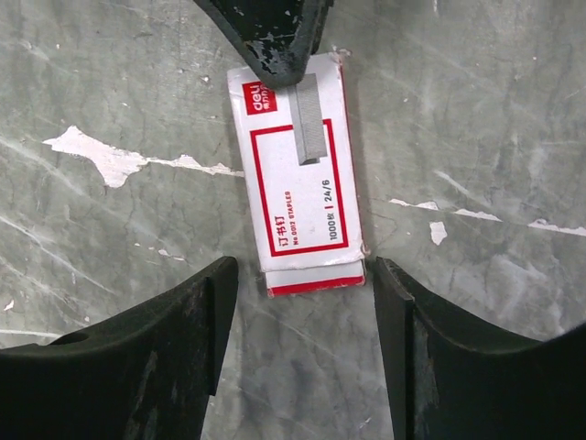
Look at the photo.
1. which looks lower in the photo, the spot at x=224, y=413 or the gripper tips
the spot at x=224, y=413
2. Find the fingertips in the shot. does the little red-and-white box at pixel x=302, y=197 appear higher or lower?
higher
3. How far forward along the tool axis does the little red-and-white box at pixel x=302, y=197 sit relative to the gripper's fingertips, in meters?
0.009 meters
